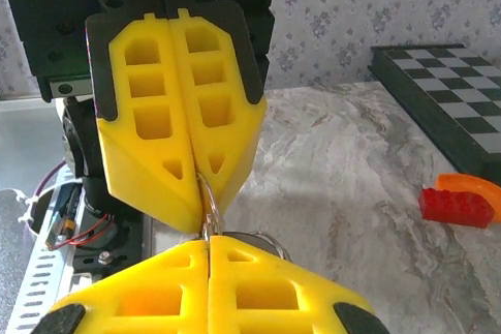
sensor-to-red block at <465, 209> distance:
43.7 cm
the red block at <465, 209> width (real):
3.4 cm
